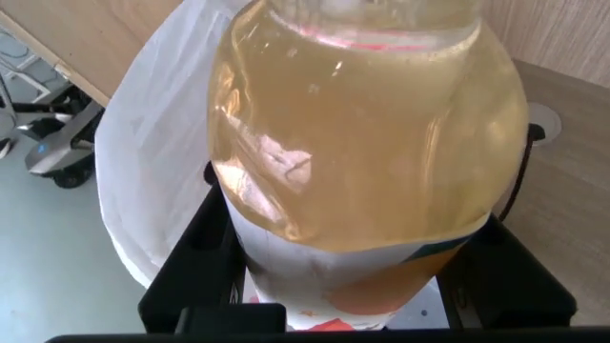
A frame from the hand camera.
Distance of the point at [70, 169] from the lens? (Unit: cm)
about 151.9 cm

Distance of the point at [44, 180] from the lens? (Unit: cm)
about 174.0 cm

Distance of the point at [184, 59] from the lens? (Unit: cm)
about 28.6 cm

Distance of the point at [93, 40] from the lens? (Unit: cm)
about 54.1 cm

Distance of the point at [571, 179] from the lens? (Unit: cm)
about 30.3 cm

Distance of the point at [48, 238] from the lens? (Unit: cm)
about 151.3 cm

